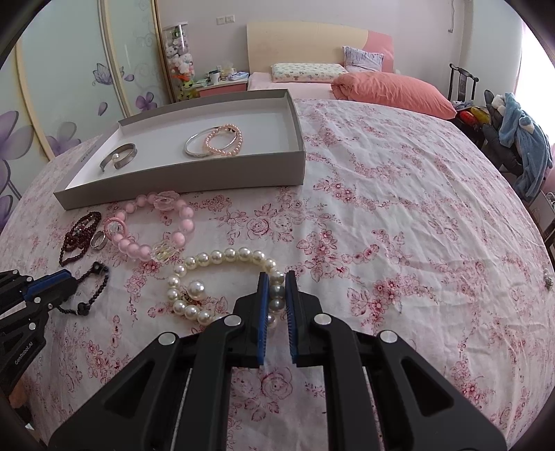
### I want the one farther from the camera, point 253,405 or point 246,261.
Point 246,261.

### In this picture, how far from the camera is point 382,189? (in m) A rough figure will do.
0.18m.

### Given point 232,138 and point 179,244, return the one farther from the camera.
Point 232,138.

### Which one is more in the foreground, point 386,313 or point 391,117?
Point 386,313.

